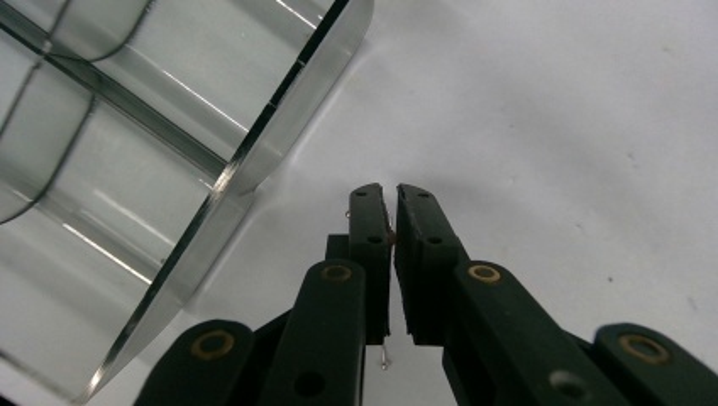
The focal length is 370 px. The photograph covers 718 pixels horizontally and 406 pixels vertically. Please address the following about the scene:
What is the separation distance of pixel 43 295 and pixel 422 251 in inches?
5.58

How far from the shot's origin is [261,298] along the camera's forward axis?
0.424 ft

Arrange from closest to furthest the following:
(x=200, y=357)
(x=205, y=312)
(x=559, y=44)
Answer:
(x=200, y=357)
(x=559, y=44)
(x=205, y=312)

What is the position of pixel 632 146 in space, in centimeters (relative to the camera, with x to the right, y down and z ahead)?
(8.6, -1.8, 11.5)

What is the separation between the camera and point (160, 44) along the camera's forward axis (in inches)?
4.51

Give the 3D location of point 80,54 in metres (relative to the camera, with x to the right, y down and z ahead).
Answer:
(-0.088, -0.047, 0.116)

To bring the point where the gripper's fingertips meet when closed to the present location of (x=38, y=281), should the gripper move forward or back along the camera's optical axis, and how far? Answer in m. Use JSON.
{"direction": "forward", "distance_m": 0.019}

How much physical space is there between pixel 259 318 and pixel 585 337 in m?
0.11

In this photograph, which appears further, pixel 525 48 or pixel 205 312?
pixel 205 312

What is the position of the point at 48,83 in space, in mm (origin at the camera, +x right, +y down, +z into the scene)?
(-100, -38, 118)

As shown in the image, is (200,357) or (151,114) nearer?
(200,357)

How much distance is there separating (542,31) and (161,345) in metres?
0.17

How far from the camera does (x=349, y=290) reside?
0.06m

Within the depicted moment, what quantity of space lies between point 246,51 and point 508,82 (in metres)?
0.08

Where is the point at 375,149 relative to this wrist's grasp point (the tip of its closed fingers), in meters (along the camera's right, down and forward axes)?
(-0.003, -0.024, 0.006)

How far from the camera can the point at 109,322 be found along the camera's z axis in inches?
5.24

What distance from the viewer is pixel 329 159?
0.12 m

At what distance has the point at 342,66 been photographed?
11.1 cm

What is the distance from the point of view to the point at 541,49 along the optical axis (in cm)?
11.1

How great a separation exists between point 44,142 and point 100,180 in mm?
21

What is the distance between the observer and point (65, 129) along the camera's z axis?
12.0cm

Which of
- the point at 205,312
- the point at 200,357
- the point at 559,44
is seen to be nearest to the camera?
the point at 200,357

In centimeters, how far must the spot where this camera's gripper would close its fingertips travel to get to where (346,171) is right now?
2.2

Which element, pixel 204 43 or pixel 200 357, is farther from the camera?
pixel 204 43

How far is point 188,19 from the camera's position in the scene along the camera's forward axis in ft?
0.37

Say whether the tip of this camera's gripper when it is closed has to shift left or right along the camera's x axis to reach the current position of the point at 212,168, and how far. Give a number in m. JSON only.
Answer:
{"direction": "left", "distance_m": 0.057}

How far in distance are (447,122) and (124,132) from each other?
105 mm
